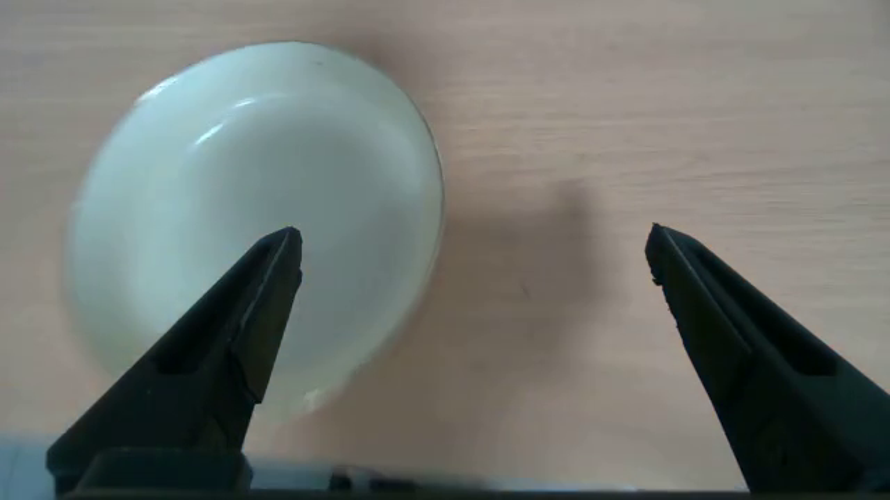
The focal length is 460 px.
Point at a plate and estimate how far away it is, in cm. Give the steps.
Pixel: (276, 139)
Endpoints: (84, 181), (433, 256)
Span in pixels = √((433 - 84)² + (256 - 181)²) = 357 px
Actual span ≈ 14.4 cm
Depth = focal length · actual span / span in pixels = 460 · 14.4 / 357 = 18.6 cm
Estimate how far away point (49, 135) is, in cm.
22.4
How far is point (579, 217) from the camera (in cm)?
16.9
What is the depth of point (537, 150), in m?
0.181
